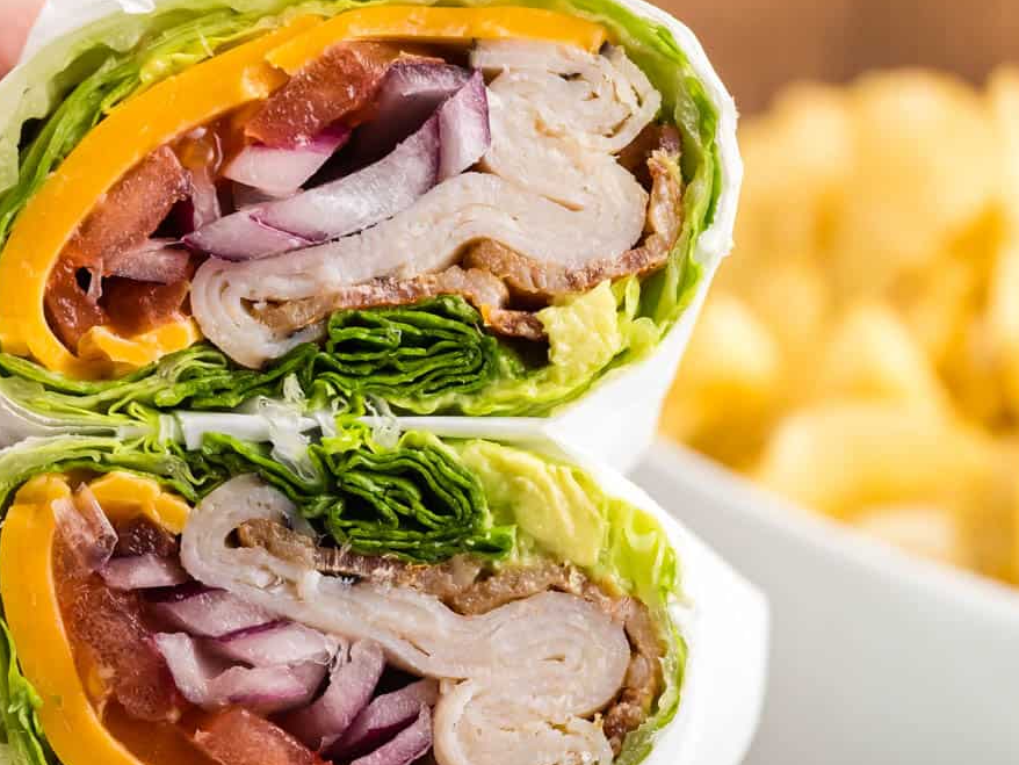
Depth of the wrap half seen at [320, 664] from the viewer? 33.2 centimetres.
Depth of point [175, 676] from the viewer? 33.0 centimetres.
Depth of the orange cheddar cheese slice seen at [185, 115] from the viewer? 32.4 centimetres.
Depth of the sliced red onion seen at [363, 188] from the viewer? 32.7 centimetres.
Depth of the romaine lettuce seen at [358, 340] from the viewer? 32.5 centimetres.
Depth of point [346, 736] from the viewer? 33.3 centimetres.
